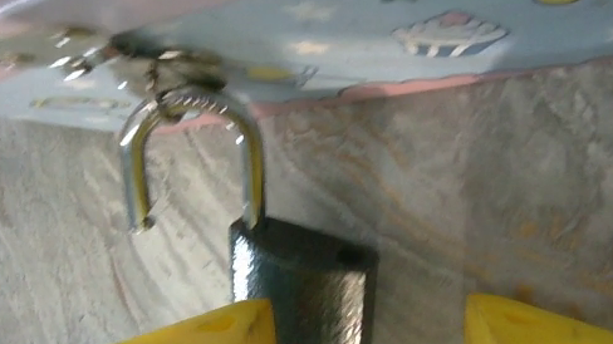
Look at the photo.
Question: how far is the silver shackle at (160, 109) away from the gripper tips
Answer: About 2 inches.

Question: Depth of the padlock at (317, 278) from the viewer?
Answer: About 4 inches.

